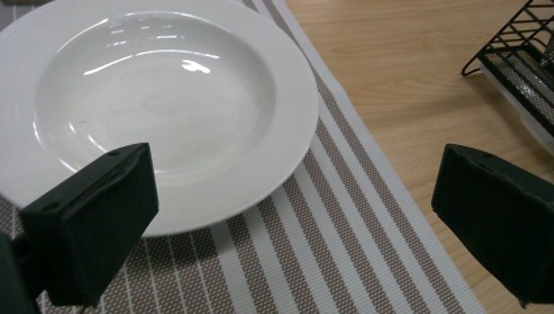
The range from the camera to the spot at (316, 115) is 19.3 centimetres.
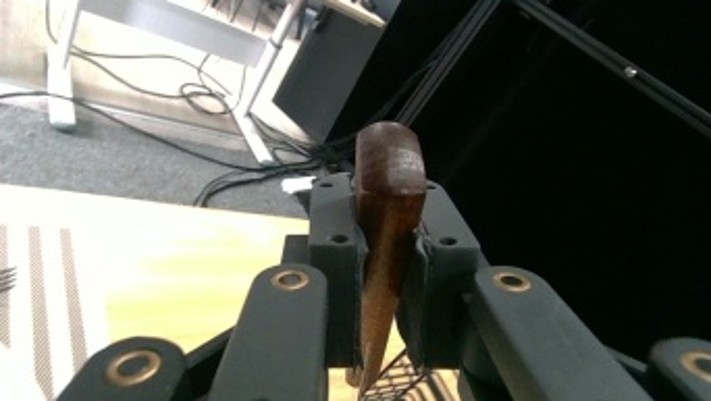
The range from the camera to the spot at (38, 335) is 30.8 centimetres.
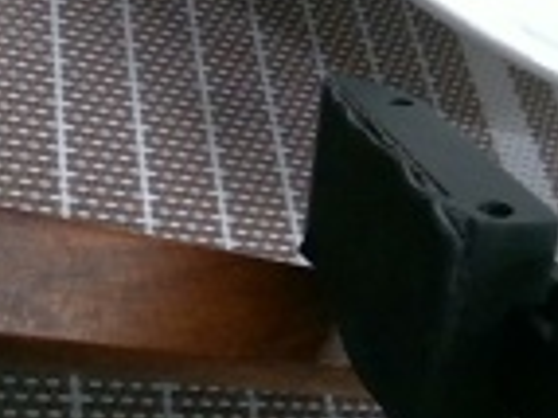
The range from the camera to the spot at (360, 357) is 9.6 centimetres.
